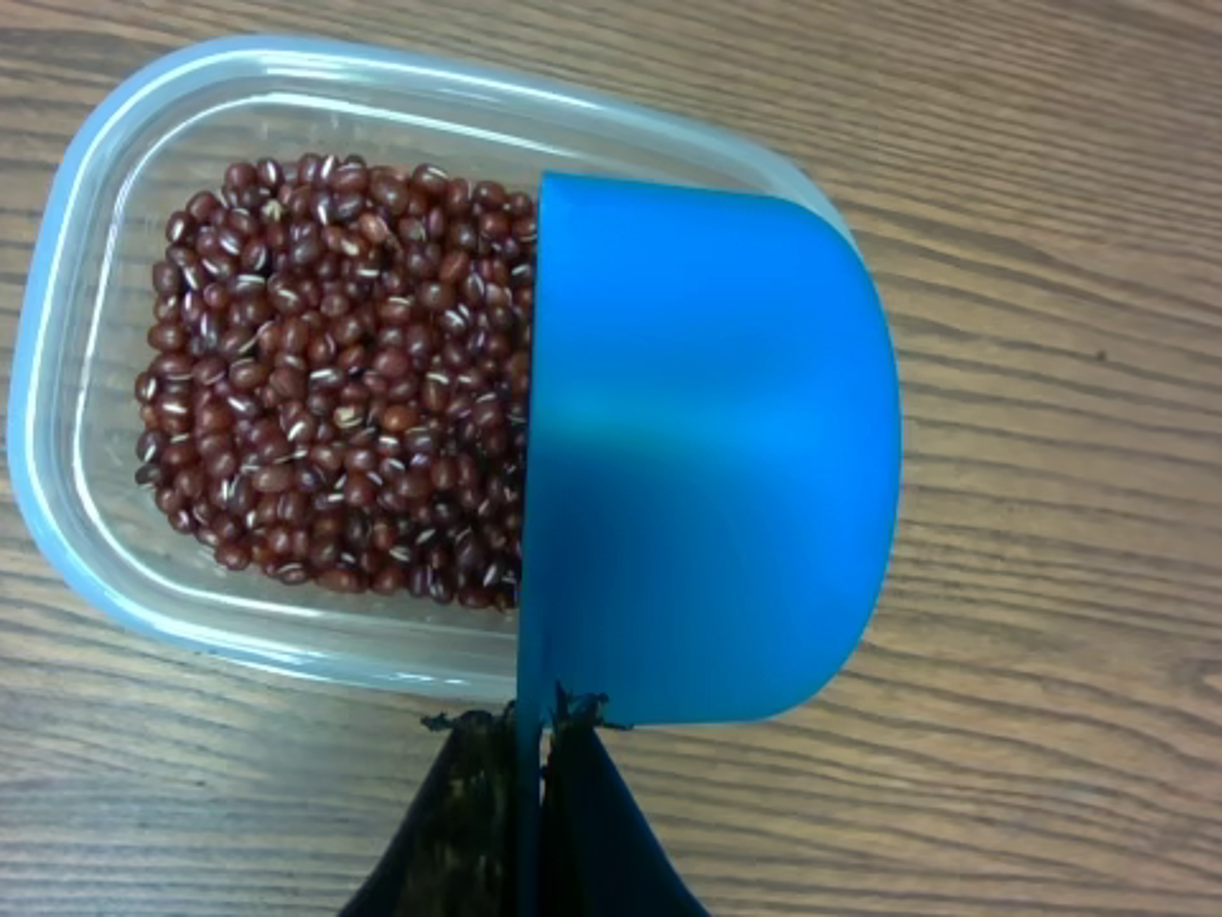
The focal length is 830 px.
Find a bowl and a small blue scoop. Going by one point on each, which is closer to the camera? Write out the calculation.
Bowl: pixel (255, 98), depth ≈ 15.5 cm
Small blue scoop: pixel (714, 396), depth ≈ 9.7 cm
Compare the depths: 9.7 < 15.5
Answer: small blue scoop
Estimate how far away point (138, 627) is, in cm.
14.5
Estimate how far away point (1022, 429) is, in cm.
25.0
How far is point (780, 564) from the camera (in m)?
0.099
